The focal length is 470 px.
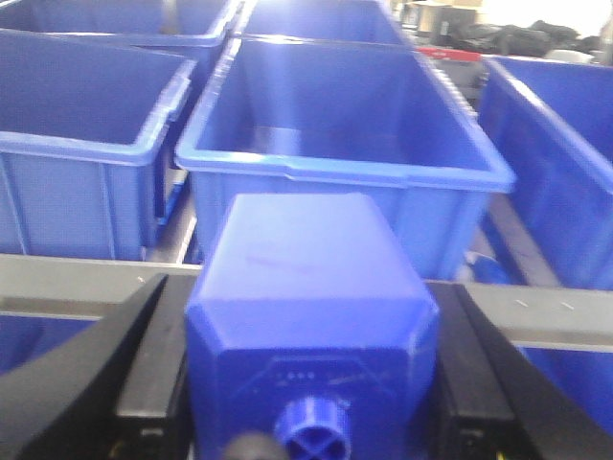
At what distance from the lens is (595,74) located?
870 mm

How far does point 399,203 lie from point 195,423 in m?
0.427

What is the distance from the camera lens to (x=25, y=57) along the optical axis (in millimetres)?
711

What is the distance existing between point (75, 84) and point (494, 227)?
26.54 inches

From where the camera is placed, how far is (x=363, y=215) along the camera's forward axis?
0.115 meters

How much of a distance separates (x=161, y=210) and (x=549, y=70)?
730 mm

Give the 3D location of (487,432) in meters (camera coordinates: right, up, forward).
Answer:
(0.030, -0.035, 0.075)

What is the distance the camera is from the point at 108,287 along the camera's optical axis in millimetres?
557

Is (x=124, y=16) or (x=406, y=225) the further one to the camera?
(x=124, y=16)

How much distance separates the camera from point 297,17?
47.11 inches

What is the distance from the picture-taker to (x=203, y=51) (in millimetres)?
715

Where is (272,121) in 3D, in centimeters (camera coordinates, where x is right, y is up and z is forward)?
(-4.3, 16.3, 88.1)

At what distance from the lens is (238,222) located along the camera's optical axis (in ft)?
0.358

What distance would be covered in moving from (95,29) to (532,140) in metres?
0.871

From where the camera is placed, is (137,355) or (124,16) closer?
(137,355)

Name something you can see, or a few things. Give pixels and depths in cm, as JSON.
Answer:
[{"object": "small round stud", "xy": [315, 431], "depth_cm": 7.7}, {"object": "similar blue block", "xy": [307, 268], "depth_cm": 9.3}]

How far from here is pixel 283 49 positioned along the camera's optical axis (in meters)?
0.811

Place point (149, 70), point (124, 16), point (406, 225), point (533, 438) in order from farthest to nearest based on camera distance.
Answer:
point (124, 16)
point (149, 70)
point (406, 225)
point (533, 438)
